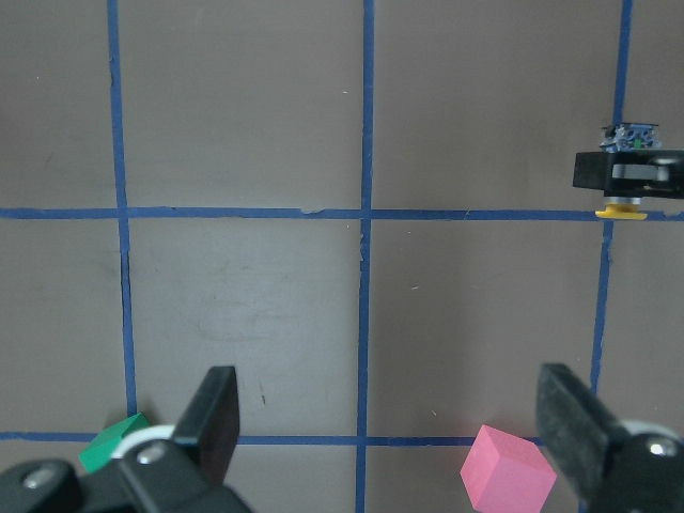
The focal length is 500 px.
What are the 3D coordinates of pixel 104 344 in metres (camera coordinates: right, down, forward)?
(-0.253, 0.092, 0.512)

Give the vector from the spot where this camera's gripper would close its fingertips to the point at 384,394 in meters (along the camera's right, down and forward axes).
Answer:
(0.024, 0.107, 0.361)

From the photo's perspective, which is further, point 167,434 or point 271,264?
point 271,264

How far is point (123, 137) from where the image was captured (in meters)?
0.482

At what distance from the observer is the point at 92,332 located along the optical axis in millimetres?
511

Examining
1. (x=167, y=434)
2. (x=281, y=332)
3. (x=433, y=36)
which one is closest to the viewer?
(x=167, y=434)

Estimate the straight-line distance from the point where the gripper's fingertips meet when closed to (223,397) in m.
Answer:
0.053

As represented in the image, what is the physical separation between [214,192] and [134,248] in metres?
0.099

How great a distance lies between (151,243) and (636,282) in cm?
48.7

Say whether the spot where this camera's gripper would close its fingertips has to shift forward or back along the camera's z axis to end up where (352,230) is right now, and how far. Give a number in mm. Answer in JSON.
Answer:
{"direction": "forward", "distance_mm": 336}

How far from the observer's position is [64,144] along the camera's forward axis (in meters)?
0.483

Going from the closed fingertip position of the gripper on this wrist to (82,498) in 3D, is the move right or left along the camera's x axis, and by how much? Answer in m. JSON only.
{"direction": "left", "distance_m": 0.063}

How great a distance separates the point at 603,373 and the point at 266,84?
0.446 meters

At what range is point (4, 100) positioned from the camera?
477 mm

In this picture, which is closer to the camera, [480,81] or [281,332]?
[480,81]

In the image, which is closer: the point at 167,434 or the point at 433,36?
the point at 167,434

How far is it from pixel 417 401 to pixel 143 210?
1.108ft

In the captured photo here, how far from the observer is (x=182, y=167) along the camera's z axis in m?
0.486

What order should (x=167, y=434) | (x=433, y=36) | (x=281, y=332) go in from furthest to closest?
(x=281, y=332) > (x=433, y=36) > (x=167, y=434)

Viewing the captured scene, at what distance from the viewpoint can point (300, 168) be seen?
48.6 centimetres

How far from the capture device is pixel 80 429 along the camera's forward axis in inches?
20.70

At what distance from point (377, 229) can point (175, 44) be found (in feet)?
0.849

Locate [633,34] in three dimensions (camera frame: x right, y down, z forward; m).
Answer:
(0.266, -0.207, 0.467)

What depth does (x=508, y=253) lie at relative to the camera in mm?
498

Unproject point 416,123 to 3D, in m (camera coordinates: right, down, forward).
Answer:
(0.063, -0.126, 0.479)

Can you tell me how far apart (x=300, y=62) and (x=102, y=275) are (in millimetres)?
288

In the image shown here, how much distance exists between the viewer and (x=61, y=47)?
0.470 m
